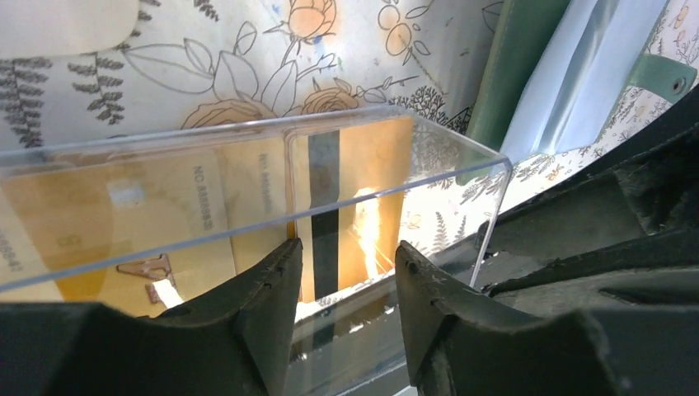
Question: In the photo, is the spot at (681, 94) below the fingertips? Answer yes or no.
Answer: no

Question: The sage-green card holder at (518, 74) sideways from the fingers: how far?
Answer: right 7.8 cm

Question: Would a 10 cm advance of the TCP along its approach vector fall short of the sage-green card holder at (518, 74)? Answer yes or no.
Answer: no

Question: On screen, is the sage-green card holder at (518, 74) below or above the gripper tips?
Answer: above

